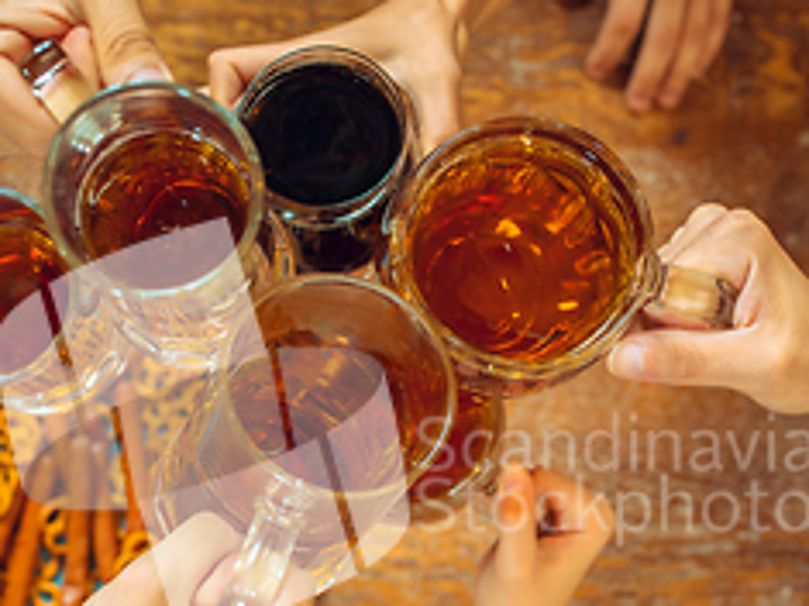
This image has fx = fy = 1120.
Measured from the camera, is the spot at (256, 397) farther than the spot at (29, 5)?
no

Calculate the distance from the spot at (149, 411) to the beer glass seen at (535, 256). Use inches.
9.4 in

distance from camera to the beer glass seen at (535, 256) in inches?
18.0 in

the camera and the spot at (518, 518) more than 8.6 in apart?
yes

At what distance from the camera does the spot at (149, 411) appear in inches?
23.2 in

